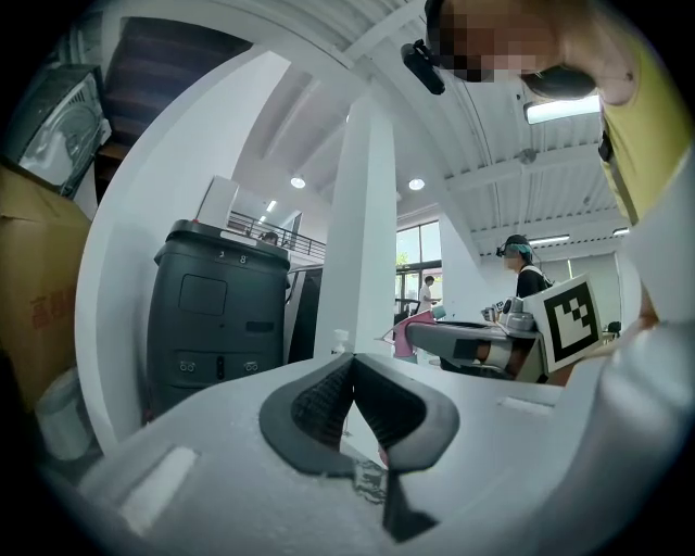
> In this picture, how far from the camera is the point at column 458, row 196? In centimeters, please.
~212.2 cm
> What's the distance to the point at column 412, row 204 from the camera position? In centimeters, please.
~543.9 cm
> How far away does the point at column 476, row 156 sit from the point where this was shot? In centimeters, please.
~139.2 cm
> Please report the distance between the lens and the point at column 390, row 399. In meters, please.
~0.066 m
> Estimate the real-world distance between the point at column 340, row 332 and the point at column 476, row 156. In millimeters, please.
~2395 mm
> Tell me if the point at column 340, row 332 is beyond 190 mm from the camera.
yep
